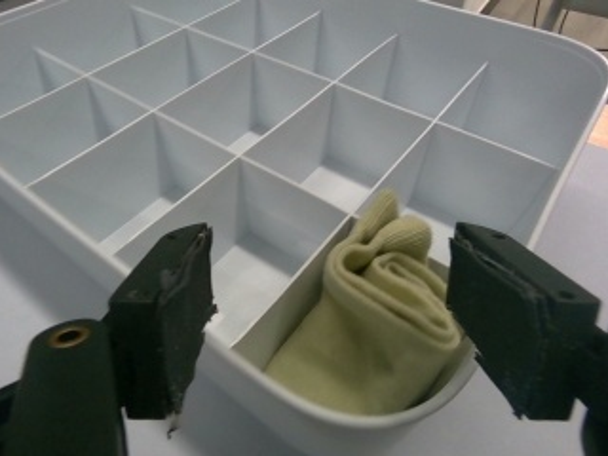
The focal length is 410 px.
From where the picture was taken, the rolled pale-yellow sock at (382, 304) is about 0.12 metres away.
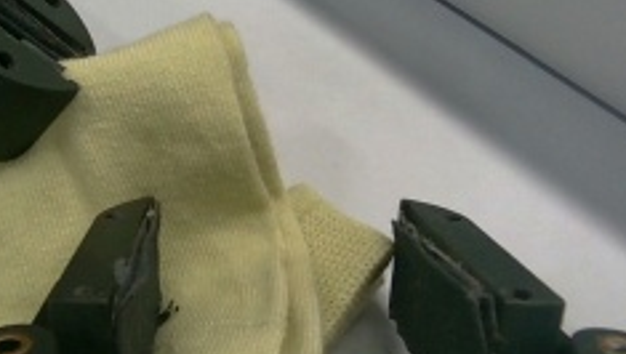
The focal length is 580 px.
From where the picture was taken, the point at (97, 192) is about 0.09 metres away.
